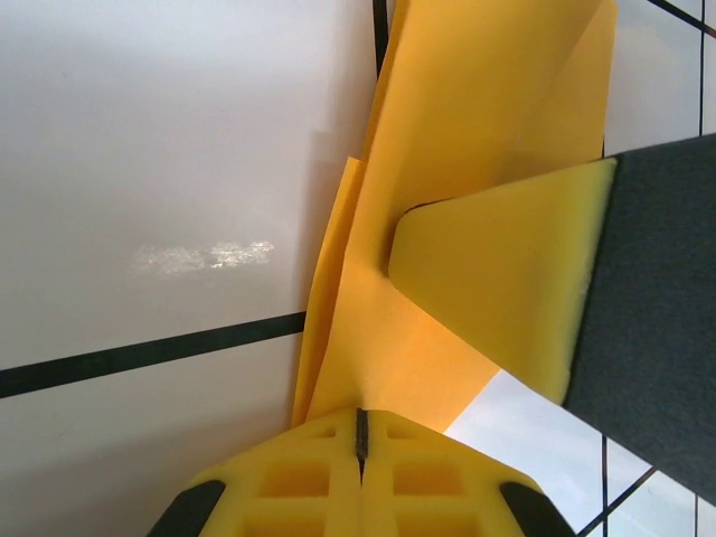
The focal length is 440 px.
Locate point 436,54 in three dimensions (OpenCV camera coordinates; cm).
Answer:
(1.7, -4.6, 9.3)

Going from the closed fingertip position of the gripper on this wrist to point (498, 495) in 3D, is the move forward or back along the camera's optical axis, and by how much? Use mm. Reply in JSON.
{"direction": "back", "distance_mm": 34}

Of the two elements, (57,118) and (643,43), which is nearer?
(57,118)

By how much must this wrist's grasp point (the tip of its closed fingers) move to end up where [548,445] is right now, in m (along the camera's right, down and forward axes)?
(0.062, 0.023, 0.051)

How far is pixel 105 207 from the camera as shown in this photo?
0.221 ft

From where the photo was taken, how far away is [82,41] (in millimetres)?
65

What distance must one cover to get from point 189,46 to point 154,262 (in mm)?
37

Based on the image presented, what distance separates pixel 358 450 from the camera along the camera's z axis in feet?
0.238

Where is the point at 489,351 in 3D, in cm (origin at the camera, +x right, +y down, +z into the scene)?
(2.1, 1.2, 6.8)

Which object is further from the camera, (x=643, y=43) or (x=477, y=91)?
(x=643, y=43)

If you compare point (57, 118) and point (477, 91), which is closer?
point (57, 118)

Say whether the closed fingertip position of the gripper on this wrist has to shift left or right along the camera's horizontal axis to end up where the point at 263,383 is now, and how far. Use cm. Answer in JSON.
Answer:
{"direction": "left", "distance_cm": 1.9}

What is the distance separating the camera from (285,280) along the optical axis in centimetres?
8.6

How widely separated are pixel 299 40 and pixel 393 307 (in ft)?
0.188

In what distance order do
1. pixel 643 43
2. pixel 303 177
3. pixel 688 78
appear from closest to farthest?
1. pixel 303 177
2. pixel 643 43
3. pixel 688 78

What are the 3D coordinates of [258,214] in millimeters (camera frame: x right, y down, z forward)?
(-18, -11, 82)

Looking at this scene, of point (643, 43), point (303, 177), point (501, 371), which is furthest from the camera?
point (643, 43)

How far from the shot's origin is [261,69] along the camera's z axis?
0.266 feet

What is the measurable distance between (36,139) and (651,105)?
0.210 meters

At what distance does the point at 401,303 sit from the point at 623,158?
5.3 centimetres

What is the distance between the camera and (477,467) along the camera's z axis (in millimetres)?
68

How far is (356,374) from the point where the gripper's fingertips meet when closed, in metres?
0.012

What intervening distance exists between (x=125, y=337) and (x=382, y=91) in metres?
0.066

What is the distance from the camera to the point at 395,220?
0.094 m

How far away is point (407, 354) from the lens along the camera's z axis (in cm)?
10.2

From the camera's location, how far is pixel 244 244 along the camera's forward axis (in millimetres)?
81

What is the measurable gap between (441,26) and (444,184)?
1.30 inches
